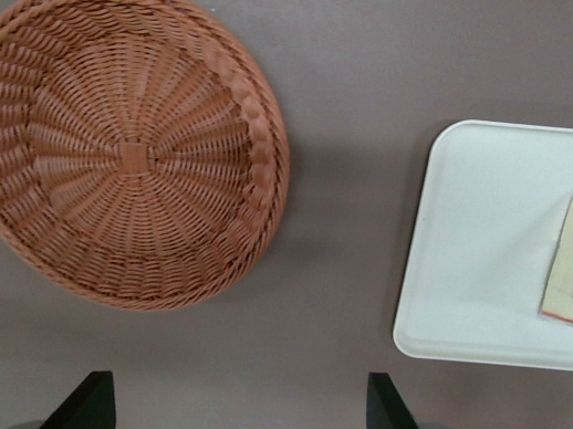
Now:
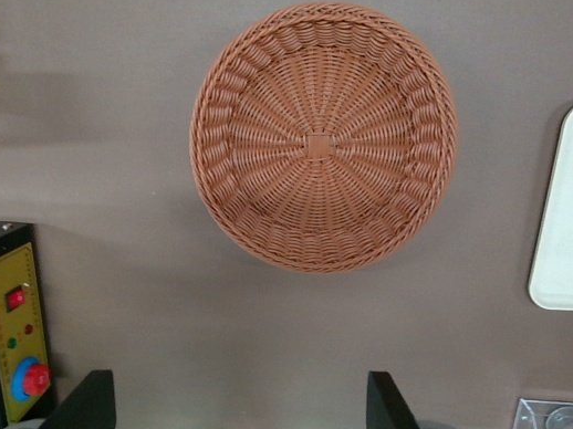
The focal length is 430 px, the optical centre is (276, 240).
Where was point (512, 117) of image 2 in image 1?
[373, 137]
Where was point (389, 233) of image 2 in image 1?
[218, 269]
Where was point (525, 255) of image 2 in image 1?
[391, 296]
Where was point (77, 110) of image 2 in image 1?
out of view
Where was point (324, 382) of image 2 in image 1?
[171, 419]
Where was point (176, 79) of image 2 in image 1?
out of view
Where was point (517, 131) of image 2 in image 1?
[379, 153]
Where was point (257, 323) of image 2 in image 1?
[89, 353]
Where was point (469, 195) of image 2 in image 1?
[324, 225]
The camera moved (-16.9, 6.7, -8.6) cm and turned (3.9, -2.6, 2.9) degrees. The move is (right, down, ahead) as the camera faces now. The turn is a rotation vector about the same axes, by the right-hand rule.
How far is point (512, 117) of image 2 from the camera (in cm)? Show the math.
Same point in image 1: (373, 137)
Lens distortion: small
Without the rotation = (373, 137) rotated by (-3.9, 2.6, -2.9) degrees = (388, 161)
Disparity in x = 388 − 512 = -124 px
Pixels from centre = 388 − 276 = 112 px
Depth = (focal length × move right − pixels from centre × move ahead) / disparity = (430 × (-16.9) − 112 × (-8.6)) / (-124) = (-7267 − (-963.2)) / (-124) = -6303.8 / (-124) = 50.8 cm
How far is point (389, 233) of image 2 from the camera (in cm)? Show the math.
Same point in image 1: (218, 269)
Lens distortion: small
Without the rotation = (218, 269) rotated by (-3.9, 2.6, -2.9) degrees = (240, 301)
Disparity in x = 240 − 389 = -149 px
Pixels from centre = 240 − 276 = -36 px
Depth = (focal length × move right − pixels from centre × move ahead) / disparity = (430 × (-16.9) − (-36) × (-8.6)) / (-149) = (-7267 − 309.6) / (-149) = -7576.6 / (-149) = 50.8 cm
